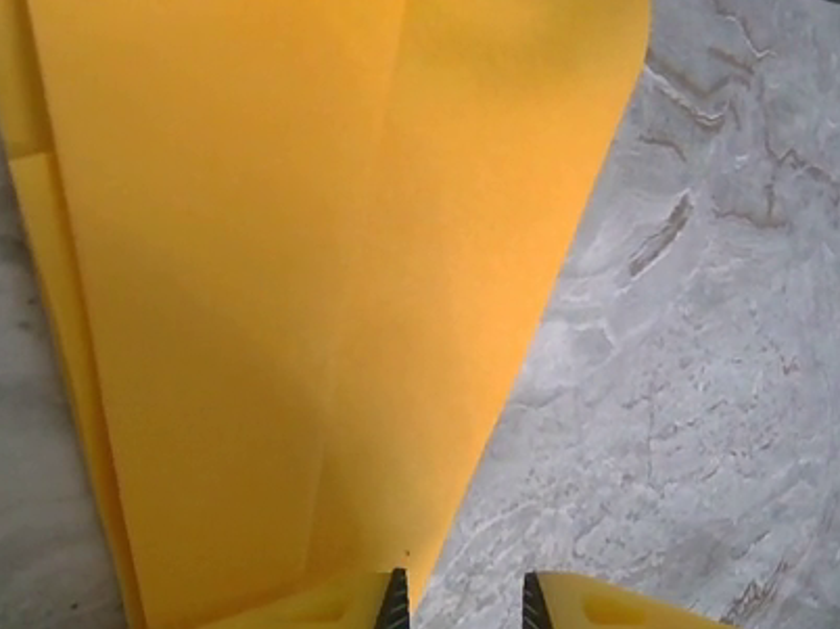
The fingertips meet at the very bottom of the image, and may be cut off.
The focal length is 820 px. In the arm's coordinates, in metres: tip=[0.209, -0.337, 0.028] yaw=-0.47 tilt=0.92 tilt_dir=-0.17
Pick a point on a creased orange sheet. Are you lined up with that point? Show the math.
Creased orange sheet: pixel (314, 55)
Where the gripper would land, going straight down: (374, 575)
Error right in the picture ≈ -0.008 m
Error up in the picture ≈ 0.061 m
Picture right, in the arm's axes = (cos(yaw), sin(yaw)) = (cos(-0.47), sin(-0.47)) = (0.892, -0.453)
Picture up, in the arm's axes = (-sin(yaw), cos(yaw)) = (0.453, 0.892)
Move = error right × picture right + error up × picture up = -0.008 × (0.892, -0.453) + 0.061 × (0.453, 0.892) = (0.020, 0.058) m
Target = tip + move = (0.209, -0.337) + (0.020, 0.058) = (0.229, -0.279) m
Length of the move = √(0.020² + 0.058²) = 0.061 m
Lined up (within 0.02 m)? 0.061 ≥ 0.02, so no
